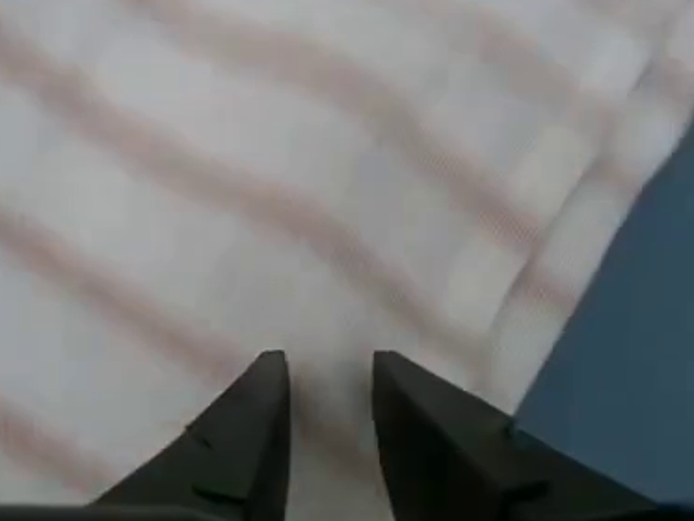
<question>How far does the camera sit from point (475, 480)?</question>
<answer>0.065 m</answer>
<question>Distance of point (237, 255) from the lens?</question>
<answer>0.133 m</answer>
<question>What's the depth of point (333, 151) in this frame?</question>
<answer>0.141 m</answer>
<question>Distance of point (101, 333) from camera < 0.05 m? Answer yes or no.</question>
<answer>No</answer>
